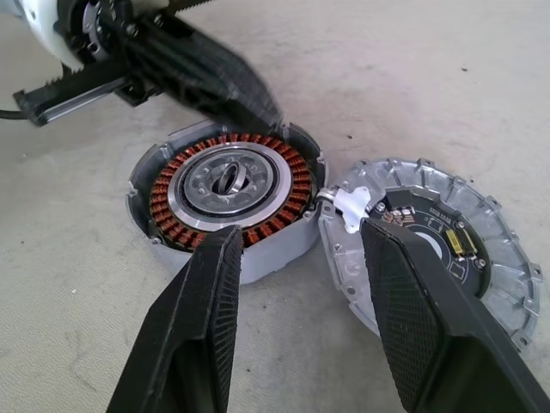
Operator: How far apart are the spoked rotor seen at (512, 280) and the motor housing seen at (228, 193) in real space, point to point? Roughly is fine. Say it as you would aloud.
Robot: twelve centimetres
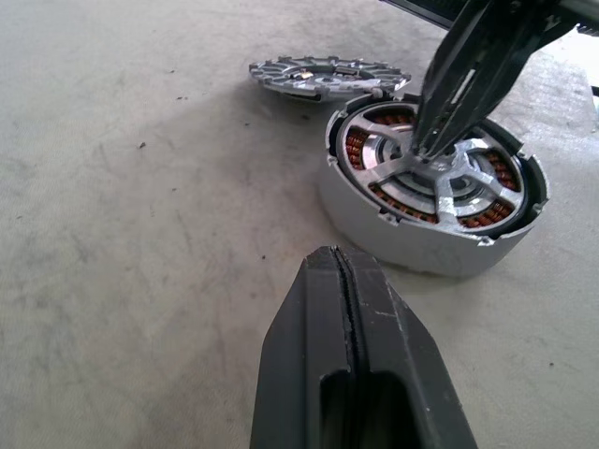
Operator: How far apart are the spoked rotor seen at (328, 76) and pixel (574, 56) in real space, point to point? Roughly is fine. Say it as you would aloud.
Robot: twenty-three centimetres
